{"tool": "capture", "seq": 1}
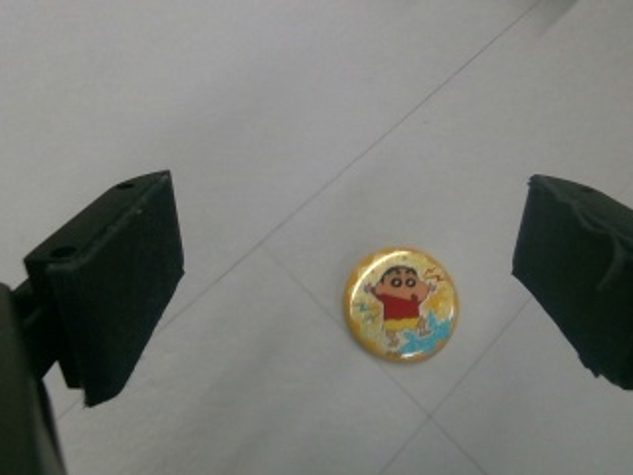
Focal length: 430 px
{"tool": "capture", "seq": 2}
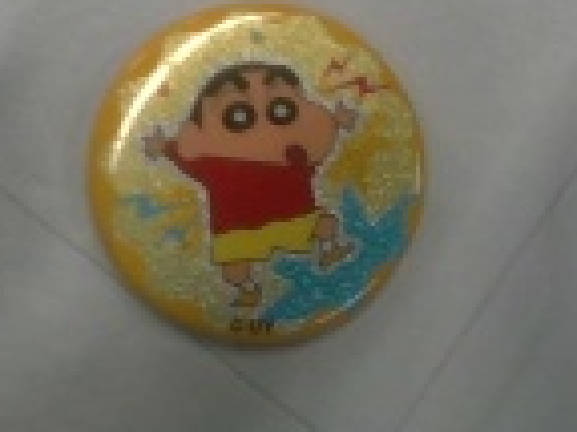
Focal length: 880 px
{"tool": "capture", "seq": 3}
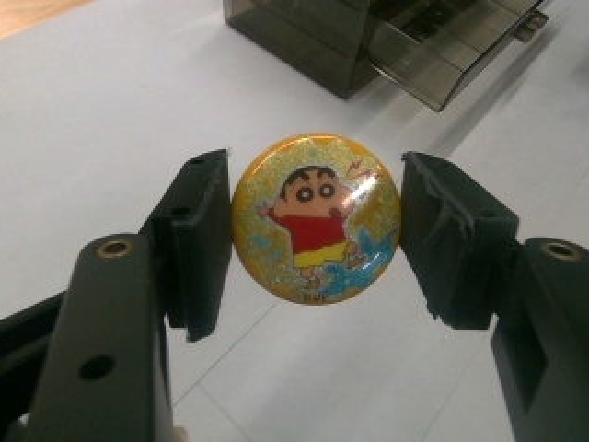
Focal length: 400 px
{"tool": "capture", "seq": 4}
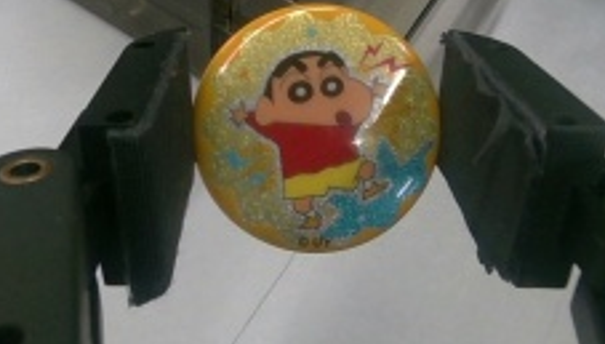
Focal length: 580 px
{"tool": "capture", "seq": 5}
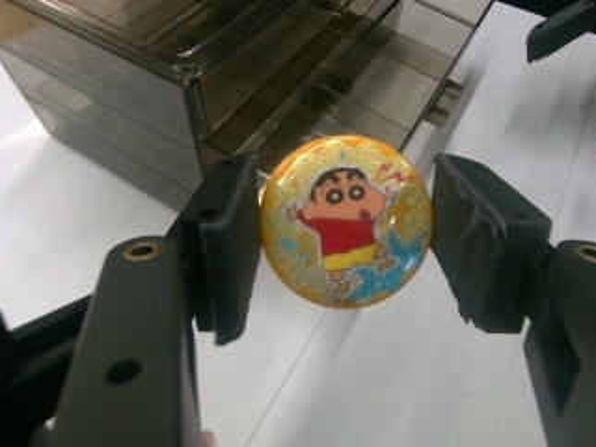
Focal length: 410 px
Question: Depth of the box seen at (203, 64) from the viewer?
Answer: About 14.4 centimeters

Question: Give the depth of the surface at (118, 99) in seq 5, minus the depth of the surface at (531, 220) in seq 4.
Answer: 9.2 centimeters

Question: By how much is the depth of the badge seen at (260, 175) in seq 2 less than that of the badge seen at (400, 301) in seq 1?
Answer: 5.1 centimeters

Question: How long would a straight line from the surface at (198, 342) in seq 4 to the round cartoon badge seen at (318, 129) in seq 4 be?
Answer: About 13.4 centimeters

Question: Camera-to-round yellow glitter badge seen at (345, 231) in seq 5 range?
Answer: About 9.1 centimeters

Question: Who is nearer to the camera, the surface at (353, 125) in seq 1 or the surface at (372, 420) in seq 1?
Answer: The surface at (372, 420) in seq 1

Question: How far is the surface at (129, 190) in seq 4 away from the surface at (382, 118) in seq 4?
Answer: About 4.0 centimeters

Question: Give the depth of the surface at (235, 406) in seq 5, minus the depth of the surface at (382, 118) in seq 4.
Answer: 8.9 centimeters

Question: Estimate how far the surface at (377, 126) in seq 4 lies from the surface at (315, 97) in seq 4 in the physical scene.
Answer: About 1.1 centimeters

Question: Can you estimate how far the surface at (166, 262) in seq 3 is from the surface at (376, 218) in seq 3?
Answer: About 4.7 centimeters

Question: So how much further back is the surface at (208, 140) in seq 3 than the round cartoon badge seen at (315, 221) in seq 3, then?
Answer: About 17.6 centimeters

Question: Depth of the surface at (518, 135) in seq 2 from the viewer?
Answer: About 12.3 centimeters

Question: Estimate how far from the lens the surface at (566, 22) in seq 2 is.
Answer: About 12.4 centimeters

